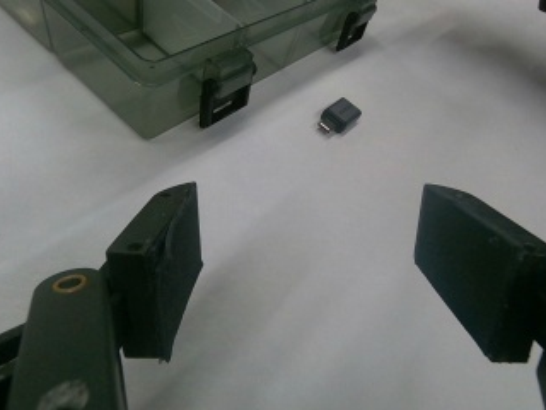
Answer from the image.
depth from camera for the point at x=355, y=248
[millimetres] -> 159 millimetres
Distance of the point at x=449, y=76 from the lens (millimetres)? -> 267 millimetres
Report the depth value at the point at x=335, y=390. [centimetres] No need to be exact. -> 12 centimetres
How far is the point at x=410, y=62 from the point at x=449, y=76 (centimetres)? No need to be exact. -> 3 centimetres
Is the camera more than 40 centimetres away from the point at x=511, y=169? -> No
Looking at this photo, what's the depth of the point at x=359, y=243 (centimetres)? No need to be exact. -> 16 centimetres
